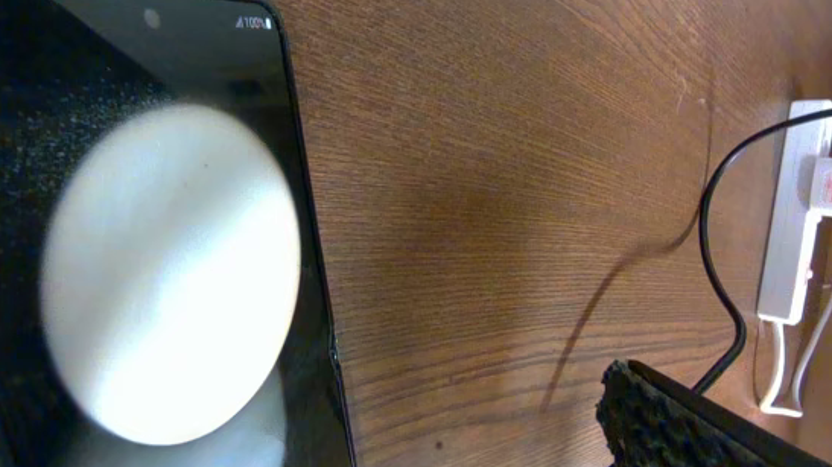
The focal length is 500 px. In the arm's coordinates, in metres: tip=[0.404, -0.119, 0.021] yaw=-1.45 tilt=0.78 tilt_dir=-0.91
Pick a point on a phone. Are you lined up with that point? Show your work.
Phone: pixel (110, 247)
Going straight down, the gripper lands at: (313, 348)
Gap right in the picture ≈ -0.042 m
Gap up in the picture ≈ 0.028 m
Picture right, in the arm's axes = (cos(yaw), sin(yaw)) = (cos(-1.45), sin(-1.45)) = (0.121, -0.993)
Picture up, in the arm's axes = (-sin(yaw), cos(yaw)) = (0.993, 0.121)
Move = gap right × picture right + gap up × picture up = -0.042 × (0.121, -0.993) + 0.028 × (0.993, 0.121) = (0.023, 0.045) m
New position = tip + move = (0.404, -0.119) + (0.023, 0.045) = (0.427, -0.074) m
Length of the move = √(0.023² + 0.045²) = 0.051 m
Lined up (within 0.02 m)? 0.051 ≥ 0.02, so no
